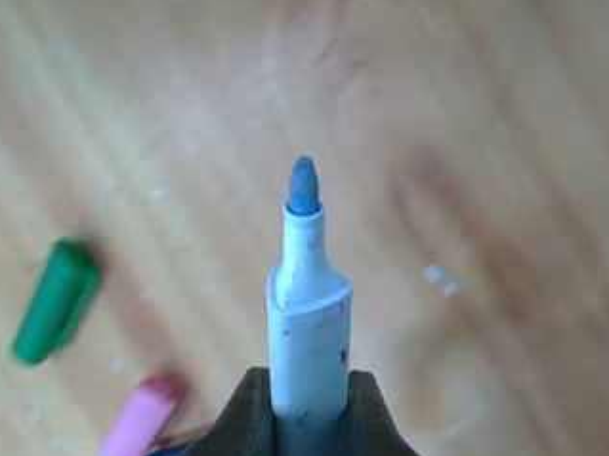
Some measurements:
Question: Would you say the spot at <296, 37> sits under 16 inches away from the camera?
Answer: Yes.

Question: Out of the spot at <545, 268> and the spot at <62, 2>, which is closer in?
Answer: The spot at <545, 268>.

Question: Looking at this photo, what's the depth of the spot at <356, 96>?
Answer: Approximately 7.2 inches.

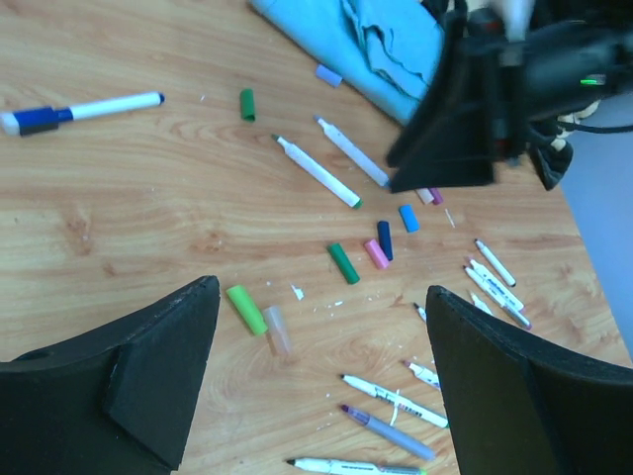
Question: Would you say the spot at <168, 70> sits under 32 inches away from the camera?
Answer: Yes.

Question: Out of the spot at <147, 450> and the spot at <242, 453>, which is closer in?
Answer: The spot at <147, 450>.

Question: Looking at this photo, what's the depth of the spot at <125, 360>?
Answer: Approximately 3.1 inches.

